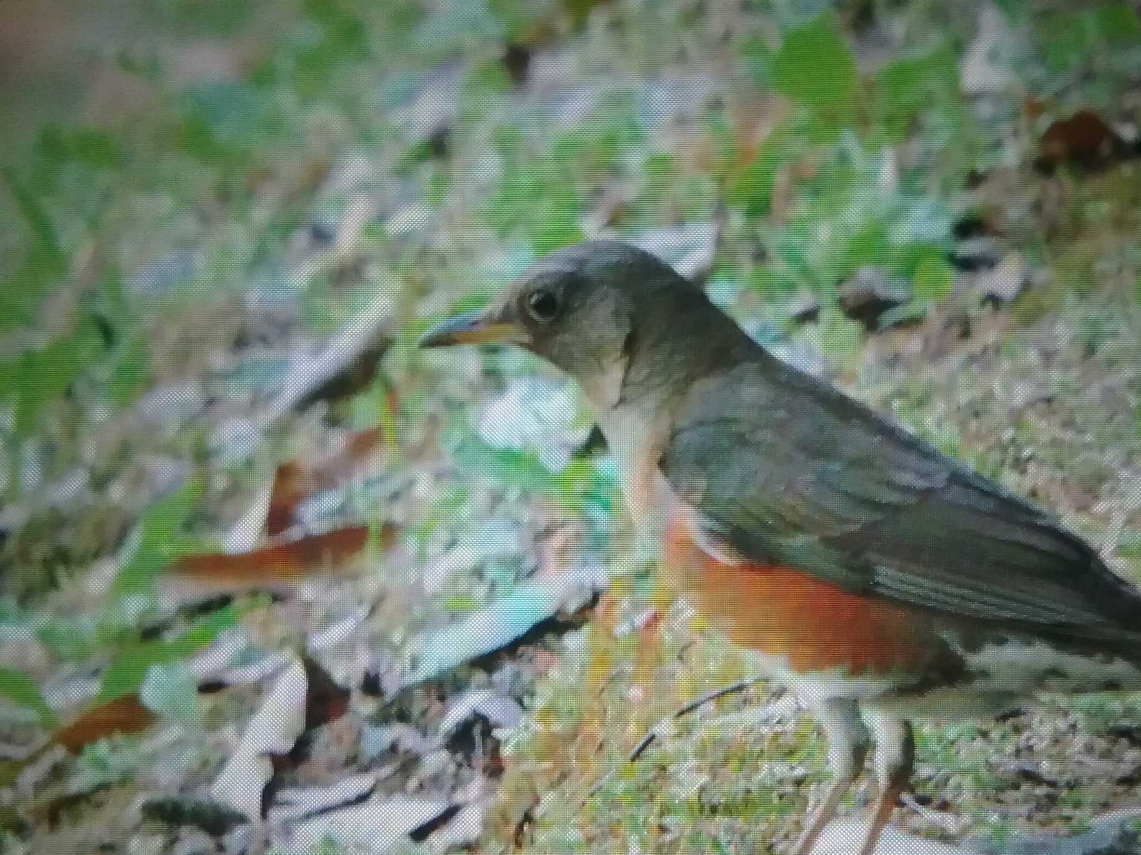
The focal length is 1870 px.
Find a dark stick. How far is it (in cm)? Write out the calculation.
Position in the image: (694, 708)
Edges: (628, 756), (762, 676)
Apparent size = sqrt((762 - 628)^2 + (756 - 676)^2) = 156 px
True size ≈ 3.4 cm
Distance = focal length * true size / apparent size = 1870 * 3.4 / 156 = 40.8 cm
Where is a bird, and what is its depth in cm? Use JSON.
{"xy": [833, 535], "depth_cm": 40.3}
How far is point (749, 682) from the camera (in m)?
0.408
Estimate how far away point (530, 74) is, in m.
0.426
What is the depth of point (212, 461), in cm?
42.6
